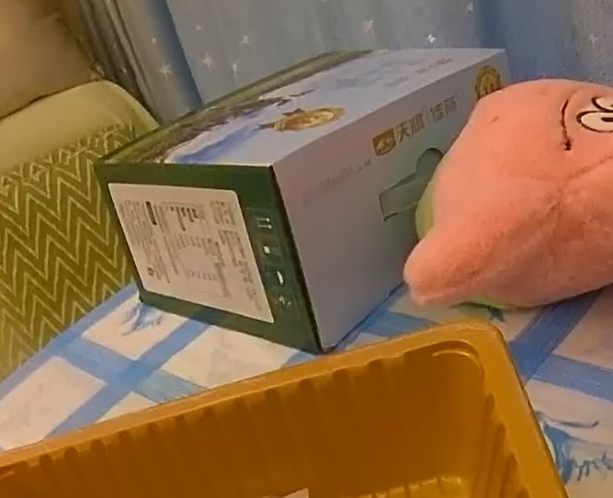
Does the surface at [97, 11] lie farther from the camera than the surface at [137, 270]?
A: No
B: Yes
B
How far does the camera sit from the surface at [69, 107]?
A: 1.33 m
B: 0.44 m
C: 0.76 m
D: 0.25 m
A
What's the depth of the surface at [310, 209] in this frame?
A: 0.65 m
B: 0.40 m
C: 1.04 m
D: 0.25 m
B
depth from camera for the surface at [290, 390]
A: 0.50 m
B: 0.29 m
B
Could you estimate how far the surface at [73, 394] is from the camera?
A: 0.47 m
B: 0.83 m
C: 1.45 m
A
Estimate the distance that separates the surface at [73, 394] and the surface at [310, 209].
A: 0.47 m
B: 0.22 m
B
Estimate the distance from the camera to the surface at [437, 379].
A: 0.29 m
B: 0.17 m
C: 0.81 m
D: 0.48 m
A
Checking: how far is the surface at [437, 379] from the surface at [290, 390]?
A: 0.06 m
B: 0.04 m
A
